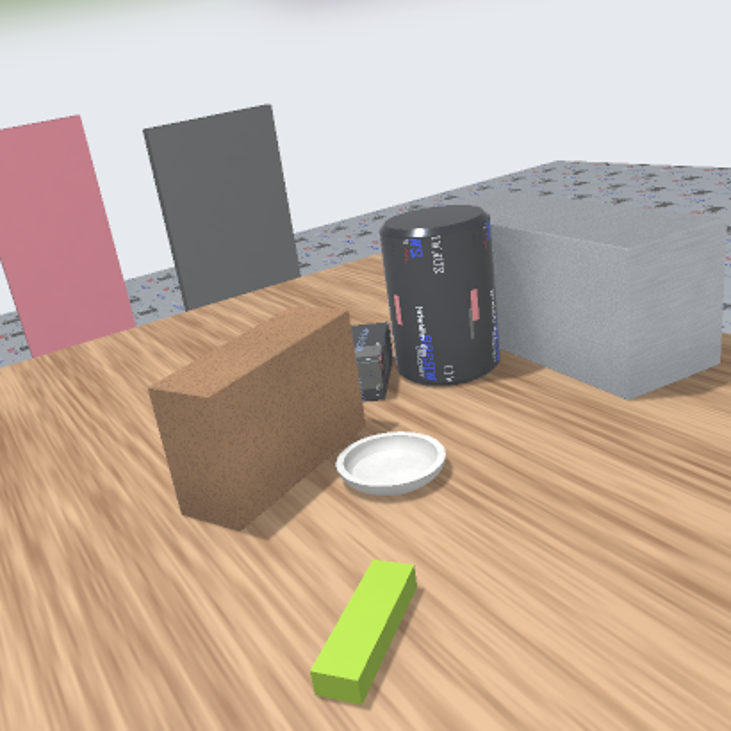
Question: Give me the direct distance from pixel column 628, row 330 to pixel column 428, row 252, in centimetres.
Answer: 13

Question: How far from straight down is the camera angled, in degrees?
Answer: 68

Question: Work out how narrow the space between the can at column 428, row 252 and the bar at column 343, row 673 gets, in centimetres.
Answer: 21

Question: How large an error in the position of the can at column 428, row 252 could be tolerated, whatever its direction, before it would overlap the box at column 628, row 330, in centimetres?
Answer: 1

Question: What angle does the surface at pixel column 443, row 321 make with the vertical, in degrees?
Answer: 0

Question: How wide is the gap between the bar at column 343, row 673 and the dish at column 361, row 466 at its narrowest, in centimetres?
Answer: 7

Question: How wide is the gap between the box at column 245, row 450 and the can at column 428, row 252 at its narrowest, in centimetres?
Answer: 6

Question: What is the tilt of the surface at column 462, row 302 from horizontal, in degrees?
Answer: 90

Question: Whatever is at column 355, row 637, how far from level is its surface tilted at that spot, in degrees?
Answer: 0

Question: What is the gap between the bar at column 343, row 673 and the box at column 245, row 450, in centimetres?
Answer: 9

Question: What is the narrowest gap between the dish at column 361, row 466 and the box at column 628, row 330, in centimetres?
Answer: 12

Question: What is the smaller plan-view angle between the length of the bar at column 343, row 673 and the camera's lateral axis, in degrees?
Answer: 70

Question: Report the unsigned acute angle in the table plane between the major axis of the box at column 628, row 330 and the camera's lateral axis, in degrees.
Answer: 61

